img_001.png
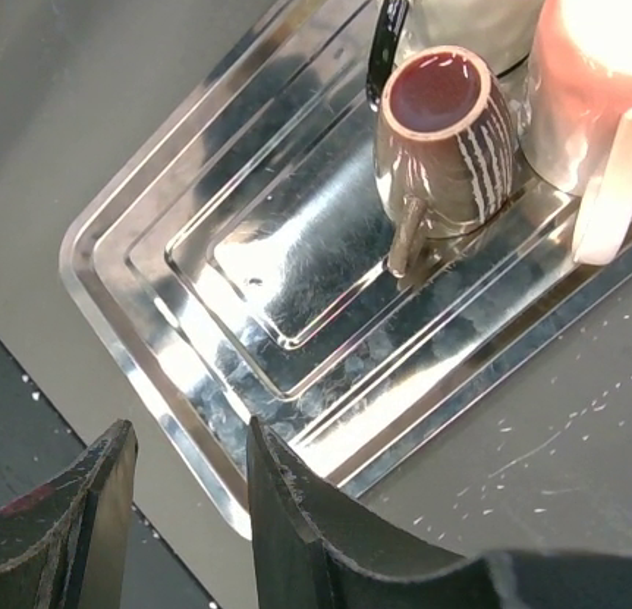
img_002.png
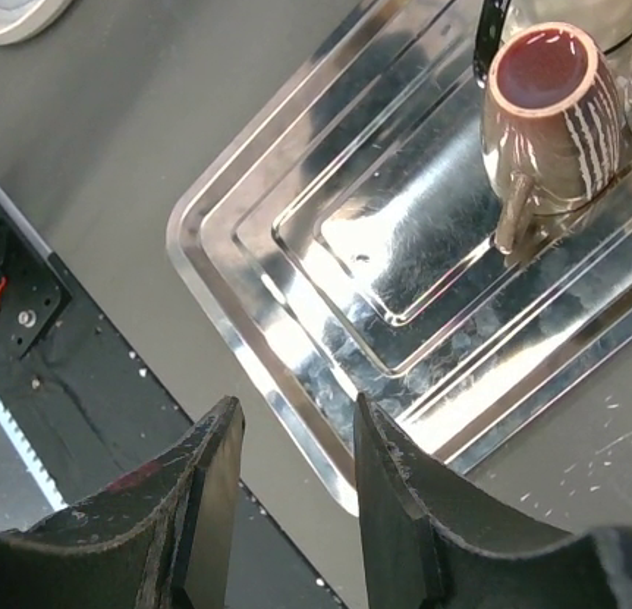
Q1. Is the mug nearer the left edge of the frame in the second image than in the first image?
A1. no

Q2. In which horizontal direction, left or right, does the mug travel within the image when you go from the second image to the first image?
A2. left

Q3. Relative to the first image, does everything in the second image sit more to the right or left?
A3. right

